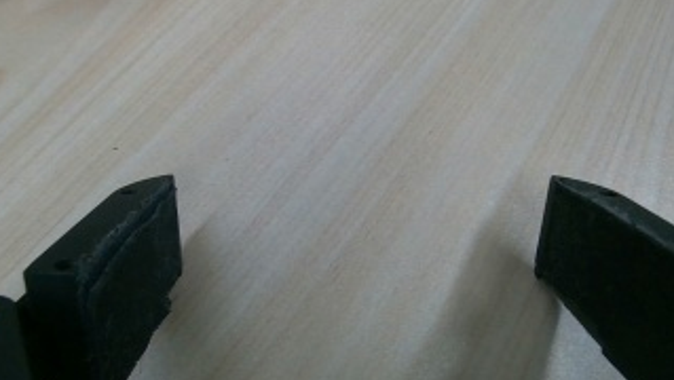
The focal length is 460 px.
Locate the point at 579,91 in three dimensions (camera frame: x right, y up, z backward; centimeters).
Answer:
(6.6, 2.7, -12.6)

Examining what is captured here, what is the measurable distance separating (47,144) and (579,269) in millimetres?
123

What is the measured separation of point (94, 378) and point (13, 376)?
1.5cm

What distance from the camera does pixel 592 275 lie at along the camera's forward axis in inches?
3.11

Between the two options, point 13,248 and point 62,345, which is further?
point 13,248

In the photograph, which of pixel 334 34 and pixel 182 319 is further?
pixel 334 34

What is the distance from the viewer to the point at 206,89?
122 mm

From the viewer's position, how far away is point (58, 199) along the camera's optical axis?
0.108m

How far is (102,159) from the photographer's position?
0.369 ft

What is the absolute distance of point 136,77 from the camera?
0.404ft

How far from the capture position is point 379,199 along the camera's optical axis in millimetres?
111

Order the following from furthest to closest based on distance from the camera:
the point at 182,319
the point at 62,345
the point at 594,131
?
the point at 594,131 → the point at 182,319 → the point at 62,345

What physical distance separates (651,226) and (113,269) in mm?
80

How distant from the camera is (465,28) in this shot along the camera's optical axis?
0.134 meters

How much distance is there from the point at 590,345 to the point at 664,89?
0.075m

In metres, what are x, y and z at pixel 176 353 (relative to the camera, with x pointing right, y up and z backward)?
(-0.034, -0.034, -0.095)

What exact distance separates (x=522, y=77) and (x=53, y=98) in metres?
0.128

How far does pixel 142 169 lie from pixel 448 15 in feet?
0.318

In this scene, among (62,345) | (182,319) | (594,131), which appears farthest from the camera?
(594,131)

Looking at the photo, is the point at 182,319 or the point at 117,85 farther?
the point at 117,85

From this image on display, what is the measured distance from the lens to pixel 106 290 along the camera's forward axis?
0.210 feet

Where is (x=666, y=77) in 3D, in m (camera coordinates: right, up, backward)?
(0.091, 0.031, -0.129)

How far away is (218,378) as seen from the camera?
94 millimetres
